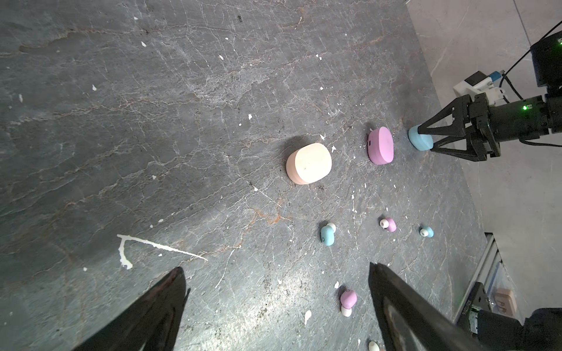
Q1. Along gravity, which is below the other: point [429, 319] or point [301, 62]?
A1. Point [301, 62].

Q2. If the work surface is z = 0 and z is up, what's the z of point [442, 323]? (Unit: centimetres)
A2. 16.3 cm.

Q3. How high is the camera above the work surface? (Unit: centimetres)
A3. 19.6 cm.

